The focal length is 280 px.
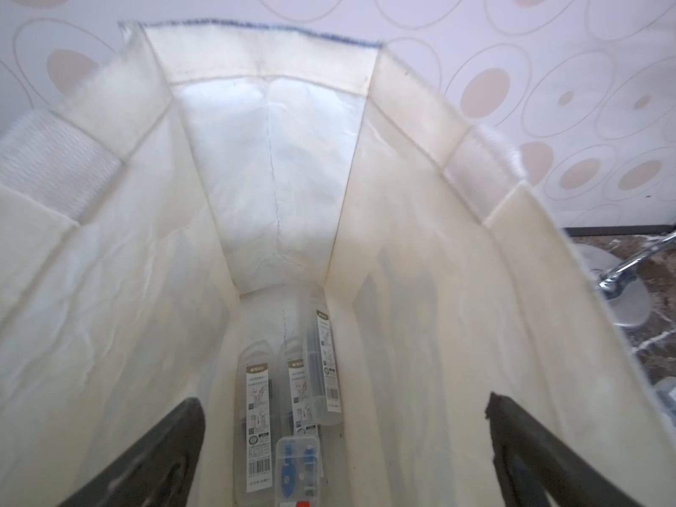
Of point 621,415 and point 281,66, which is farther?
point 281,66

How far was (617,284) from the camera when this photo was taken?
1.385 ft

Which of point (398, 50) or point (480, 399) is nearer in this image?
point (480, 399)

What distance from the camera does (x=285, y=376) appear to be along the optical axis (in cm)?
32.9

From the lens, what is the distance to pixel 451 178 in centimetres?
15.7

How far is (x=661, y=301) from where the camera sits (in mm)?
435

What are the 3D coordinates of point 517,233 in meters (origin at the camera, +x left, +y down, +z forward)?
(-0.083, -0.009, 0.128)

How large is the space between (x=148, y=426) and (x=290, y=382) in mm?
168

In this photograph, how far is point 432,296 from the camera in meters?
0.192

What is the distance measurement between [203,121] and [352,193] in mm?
123

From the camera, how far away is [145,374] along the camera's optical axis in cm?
16.5

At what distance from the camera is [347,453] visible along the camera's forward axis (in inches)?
11.50

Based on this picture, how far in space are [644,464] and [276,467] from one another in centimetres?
28.2

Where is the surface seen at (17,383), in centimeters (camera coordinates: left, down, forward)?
(11.1, 4.2, 10.1)

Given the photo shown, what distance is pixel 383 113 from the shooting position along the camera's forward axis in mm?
187

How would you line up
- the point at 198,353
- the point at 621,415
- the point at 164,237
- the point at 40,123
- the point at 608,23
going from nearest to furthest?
the point at 621,415, the point at 40,123, the point at 164,237, the point at 198,353, the point at 608,23

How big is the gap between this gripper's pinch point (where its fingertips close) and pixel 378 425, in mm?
206

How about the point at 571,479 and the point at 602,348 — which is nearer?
the point at 571,479

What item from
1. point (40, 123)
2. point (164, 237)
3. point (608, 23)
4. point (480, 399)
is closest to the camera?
point (40, 123)

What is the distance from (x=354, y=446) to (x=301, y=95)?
11.98 inches

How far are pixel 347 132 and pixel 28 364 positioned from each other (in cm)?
20.3

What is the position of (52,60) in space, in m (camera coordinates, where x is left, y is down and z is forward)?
(0.277, -0.176, 0.282)

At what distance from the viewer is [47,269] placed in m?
0.110

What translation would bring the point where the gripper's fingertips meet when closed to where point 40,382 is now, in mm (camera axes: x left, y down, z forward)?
(113, -5, 13)

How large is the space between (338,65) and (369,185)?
0.082 metres

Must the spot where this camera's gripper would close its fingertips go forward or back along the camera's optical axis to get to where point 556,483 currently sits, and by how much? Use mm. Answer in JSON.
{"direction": "back", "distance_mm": 30}

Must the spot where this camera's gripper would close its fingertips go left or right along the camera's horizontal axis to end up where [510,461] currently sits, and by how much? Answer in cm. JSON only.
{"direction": "right", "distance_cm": 4.9}
